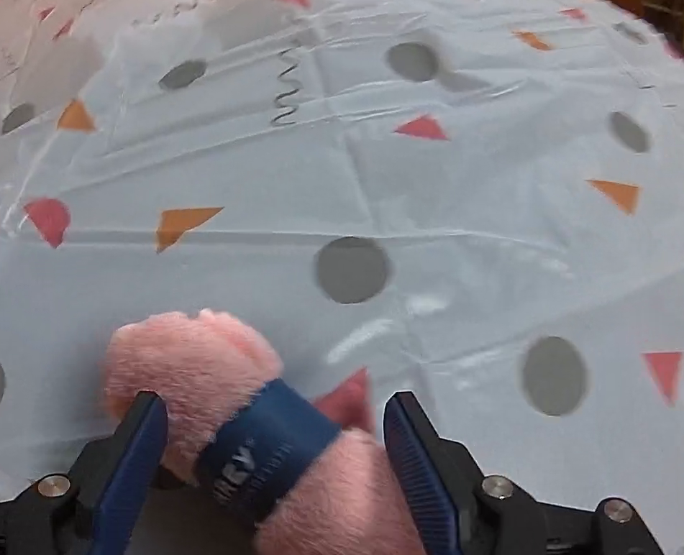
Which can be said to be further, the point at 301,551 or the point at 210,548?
the point at 210,548

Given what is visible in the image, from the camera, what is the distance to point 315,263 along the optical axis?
0.590ft

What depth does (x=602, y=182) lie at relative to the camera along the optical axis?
0.199m

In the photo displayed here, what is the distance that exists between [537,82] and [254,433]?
0.245m

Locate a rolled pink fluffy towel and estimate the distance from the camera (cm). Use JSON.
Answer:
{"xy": [284, 469], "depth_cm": 10.9}

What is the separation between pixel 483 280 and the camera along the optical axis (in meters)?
0.175

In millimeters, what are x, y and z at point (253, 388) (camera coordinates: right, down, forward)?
(-25, 32, 121)

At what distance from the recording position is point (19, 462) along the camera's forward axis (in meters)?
0.137

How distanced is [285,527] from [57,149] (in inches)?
9.10

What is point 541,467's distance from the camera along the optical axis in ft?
0.457

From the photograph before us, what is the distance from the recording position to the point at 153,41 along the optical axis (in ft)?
0.798

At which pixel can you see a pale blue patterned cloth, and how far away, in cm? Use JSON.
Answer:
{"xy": [428, 153], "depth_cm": 20.4}

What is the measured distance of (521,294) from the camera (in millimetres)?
171

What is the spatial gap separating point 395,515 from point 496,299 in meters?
0.097

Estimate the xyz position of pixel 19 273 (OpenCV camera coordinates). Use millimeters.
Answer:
(-161, -2, 179)

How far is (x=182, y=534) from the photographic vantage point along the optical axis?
12.9 cm

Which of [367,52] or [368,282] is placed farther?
[367,52]

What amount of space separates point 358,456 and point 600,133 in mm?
221
